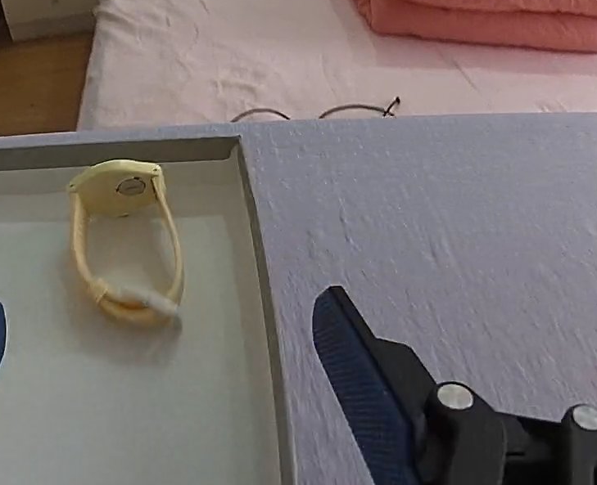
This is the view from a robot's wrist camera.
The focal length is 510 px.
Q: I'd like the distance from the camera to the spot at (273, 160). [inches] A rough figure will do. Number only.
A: 12
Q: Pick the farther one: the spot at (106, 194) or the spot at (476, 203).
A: spot at (476, 203)
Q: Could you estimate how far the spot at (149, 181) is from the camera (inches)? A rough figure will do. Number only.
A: 9
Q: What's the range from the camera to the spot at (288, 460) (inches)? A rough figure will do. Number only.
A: 6
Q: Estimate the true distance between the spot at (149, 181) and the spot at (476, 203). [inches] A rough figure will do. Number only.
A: 7
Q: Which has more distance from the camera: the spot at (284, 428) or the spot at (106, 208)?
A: spot at (106, 208)
